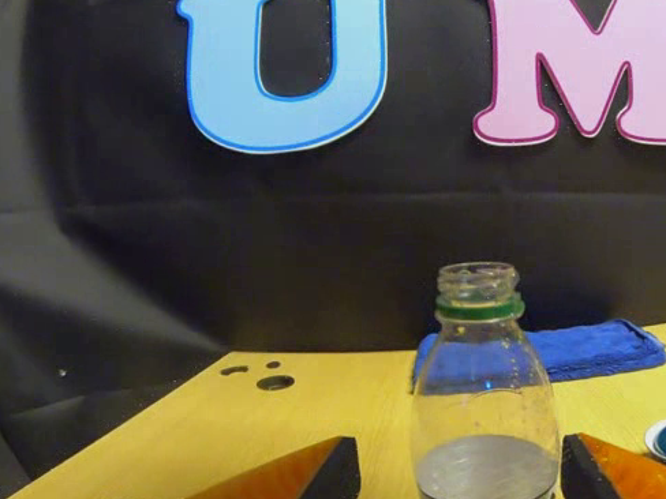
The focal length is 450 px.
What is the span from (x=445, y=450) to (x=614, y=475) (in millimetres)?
63

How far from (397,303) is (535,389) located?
477 mm

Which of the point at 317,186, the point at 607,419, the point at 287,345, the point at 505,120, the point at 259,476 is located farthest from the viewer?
the point at 287,345

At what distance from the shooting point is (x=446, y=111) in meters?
0.520

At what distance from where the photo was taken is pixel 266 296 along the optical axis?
64.1 cm

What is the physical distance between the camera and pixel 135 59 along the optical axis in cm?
58.0

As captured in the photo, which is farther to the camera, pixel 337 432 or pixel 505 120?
pixel 505 120

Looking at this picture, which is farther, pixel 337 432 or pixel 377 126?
pixel 377 126

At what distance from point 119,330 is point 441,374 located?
70.6cm

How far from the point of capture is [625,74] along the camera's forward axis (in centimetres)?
46.0

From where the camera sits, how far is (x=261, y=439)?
42.9 centimetres

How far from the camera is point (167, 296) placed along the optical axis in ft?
2.197

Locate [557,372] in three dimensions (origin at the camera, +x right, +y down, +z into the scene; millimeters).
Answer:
(260, 173, 461)

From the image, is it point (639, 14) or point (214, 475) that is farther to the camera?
point (639, 14)

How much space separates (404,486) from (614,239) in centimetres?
46.8

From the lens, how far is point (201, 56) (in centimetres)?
55.1

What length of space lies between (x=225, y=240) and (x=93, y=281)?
290 mm

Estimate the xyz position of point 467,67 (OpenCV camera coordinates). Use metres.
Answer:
(0.158, -0.265, 0.501)

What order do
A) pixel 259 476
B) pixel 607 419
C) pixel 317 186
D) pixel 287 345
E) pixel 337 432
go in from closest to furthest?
1. pixel 259 476
2. pixel 607 419
3. pixel 337 432
4. pixel 317 186
5. pixel 287 345

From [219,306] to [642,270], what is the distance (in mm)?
641

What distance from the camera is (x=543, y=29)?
46.6cm

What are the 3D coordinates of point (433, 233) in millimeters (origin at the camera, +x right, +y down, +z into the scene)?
(130, -23, 569)

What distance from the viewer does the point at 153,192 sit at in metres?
0.624
